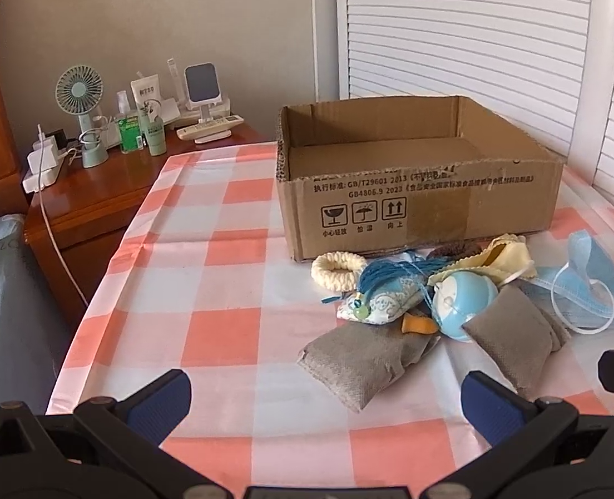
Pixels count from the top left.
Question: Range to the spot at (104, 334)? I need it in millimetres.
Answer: 292

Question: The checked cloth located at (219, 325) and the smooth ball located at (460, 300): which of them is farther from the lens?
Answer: checked cloth

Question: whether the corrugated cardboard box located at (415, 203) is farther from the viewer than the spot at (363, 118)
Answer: Nope

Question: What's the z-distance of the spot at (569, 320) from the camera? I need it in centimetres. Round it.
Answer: 25

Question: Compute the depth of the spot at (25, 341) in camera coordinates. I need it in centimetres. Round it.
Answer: 50

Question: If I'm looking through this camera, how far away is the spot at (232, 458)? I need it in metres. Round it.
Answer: 0.21

